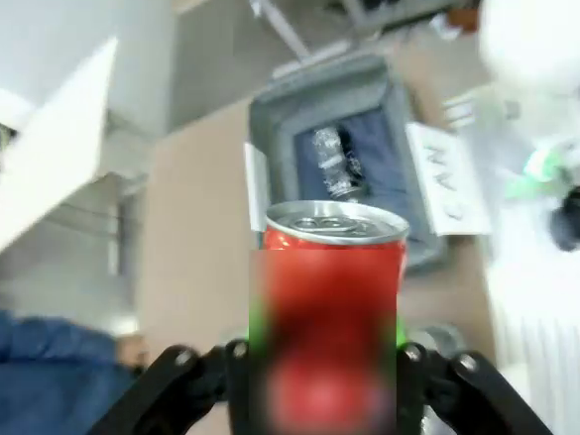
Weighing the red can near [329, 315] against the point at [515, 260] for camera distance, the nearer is the red can near [329, 315].
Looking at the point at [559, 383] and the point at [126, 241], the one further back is the point at [126, 241].
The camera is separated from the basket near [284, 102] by 52.5 cm.
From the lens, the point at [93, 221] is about 214.1 cm away.
